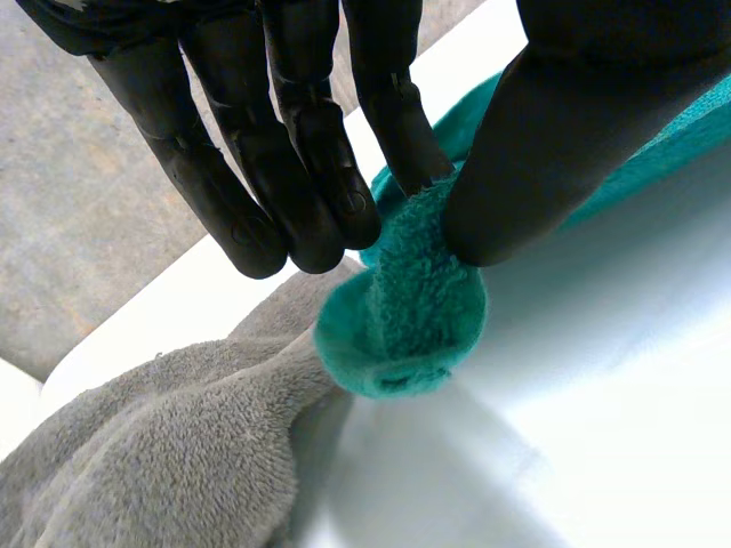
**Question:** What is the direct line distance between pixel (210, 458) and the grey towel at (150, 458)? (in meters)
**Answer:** 0.029

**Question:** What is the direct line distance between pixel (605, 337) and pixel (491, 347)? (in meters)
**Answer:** 0.049

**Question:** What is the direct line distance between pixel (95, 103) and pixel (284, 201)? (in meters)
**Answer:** 0.508

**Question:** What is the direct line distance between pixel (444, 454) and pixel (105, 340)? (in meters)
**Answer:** 0.496

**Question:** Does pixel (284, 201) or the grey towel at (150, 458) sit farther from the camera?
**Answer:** grey towel at (150, 458)

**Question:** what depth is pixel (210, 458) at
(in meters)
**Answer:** 0.184

